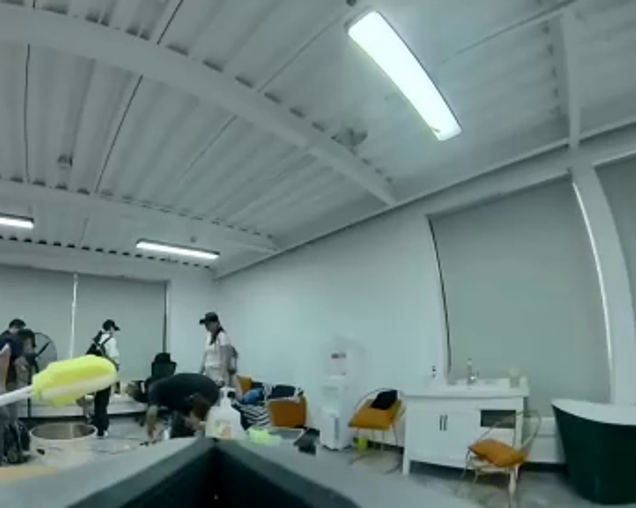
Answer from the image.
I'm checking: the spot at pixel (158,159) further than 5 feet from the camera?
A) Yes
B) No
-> A)
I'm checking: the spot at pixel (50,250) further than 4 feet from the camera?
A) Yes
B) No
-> A)
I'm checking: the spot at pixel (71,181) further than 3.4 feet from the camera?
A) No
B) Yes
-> B)
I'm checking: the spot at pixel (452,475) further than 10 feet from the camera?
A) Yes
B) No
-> B)
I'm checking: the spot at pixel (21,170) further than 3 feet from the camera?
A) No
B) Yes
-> B)
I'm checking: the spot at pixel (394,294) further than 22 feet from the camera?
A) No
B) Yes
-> A)
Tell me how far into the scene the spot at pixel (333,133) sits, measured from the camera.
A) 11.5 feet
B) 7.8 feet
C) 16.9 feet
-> B)
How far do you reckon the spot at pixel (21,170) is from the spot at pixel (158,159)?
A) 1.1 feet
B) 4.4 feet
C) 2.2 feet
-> B)
